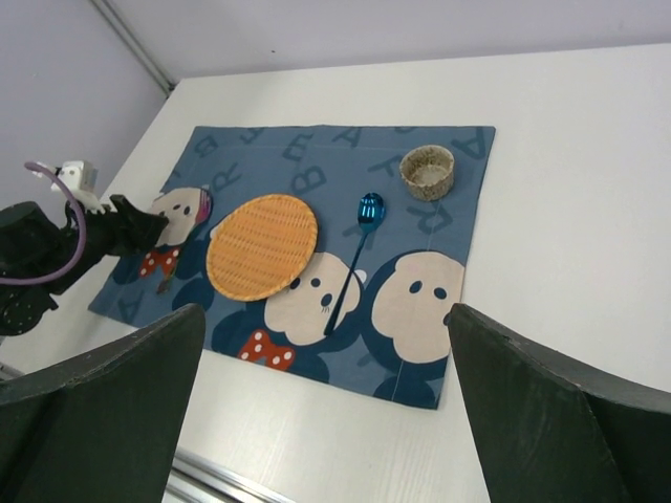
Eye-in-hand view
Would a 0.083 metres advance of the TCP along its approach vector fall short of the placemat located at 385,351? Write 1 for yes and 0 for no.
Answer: 1
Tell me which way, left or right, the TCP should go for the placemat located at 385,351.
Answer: Right
